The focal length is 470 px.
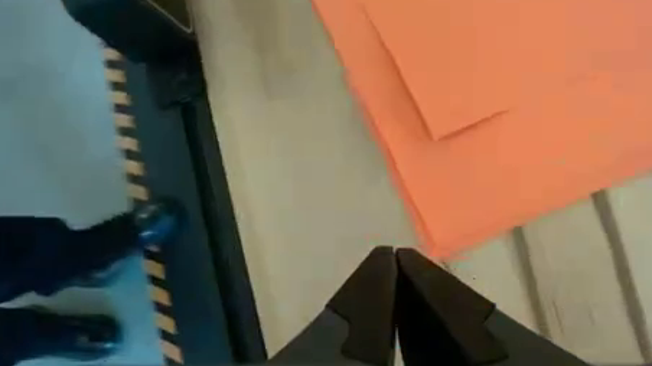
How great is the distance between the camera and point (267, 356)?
0.582 ft

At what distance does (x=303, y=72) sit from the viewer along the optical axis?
0.649 feet

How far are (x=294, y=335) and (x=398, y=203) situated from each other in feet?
0.21

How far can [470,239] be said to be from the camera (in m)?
0.17

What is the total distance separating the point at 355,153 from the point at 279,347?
0.08 metres

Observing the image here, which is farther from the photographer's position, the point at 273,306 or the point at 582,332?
the point at 273,306

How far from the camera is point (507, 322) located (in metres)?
0.07

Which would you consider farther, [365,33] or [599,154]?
[365,33]

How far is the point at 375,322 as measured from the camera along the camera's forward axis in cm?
6.7

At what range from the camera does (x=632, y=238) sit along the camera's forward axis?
15.7 cm

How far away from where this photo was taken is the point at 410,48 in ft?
0.62

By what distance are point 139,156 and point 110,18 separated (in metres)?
0.06

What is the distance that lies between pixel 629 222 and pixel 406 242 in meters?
0.08

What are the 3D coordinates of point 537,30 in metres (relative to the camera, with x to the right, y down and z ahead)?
(0.083, -0.060, 0.179)

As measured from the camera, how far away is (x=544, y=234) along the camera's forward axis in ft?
0.54

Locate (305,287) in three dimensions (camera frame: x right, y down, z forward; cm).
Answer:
(-0.8, 4.0, 17.9)

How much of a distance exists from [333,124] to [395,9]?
5.5 cm

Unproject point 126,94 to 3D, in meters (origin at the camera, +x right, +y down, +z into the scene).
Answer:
(-0.089, -0.040, 0.215)

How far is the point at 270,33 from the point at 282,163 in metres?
0.06

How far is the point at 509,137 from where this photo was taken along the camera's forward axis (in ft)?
0.57
